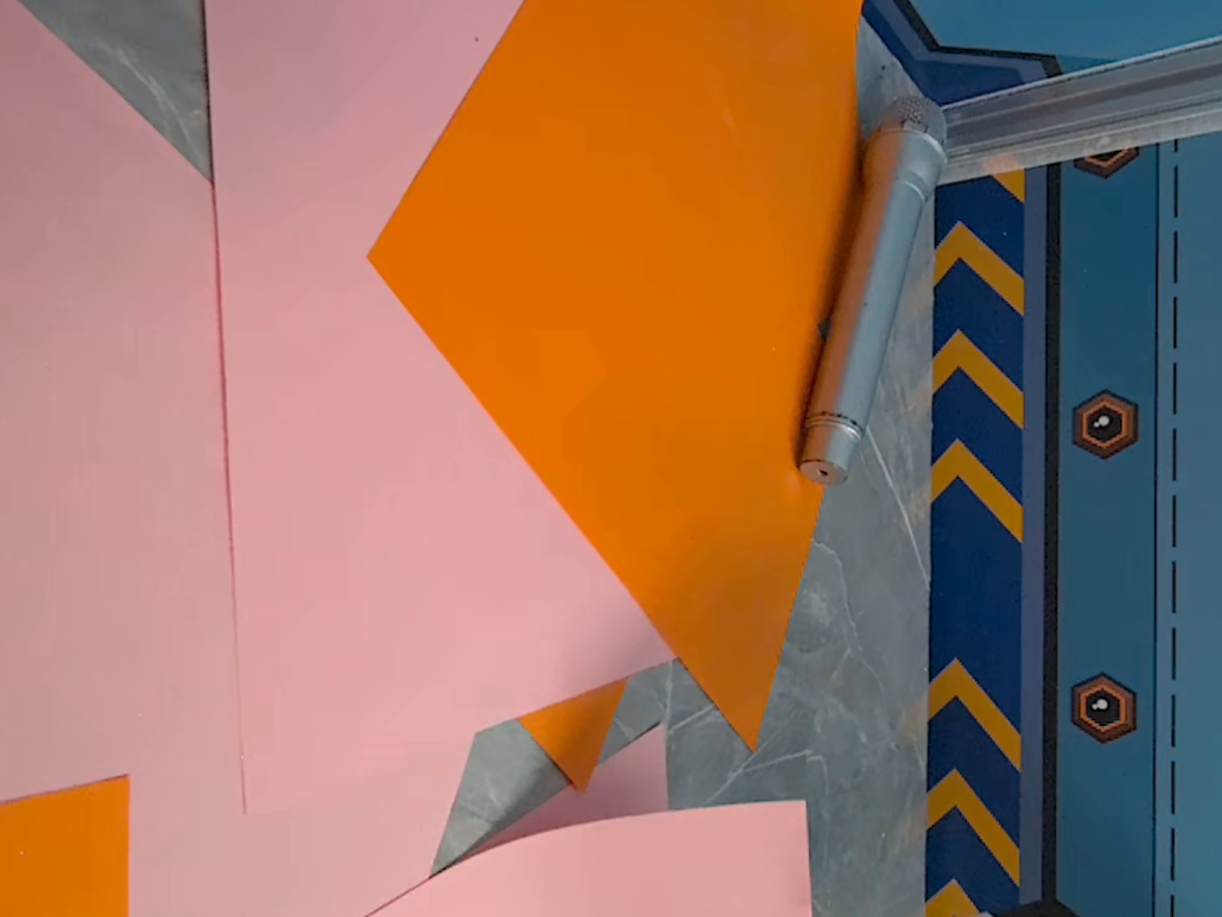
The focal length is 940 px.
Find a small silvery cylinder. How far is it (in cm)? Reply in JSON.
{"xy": [904, 154], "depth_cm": 53.4}
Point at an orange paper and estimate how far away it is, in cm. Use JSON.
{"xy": [607, 253], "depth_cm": 35.1}
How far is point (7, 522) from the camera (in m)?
0.186
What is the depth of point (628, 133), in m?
0.361
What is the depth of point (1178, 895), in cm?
66.2
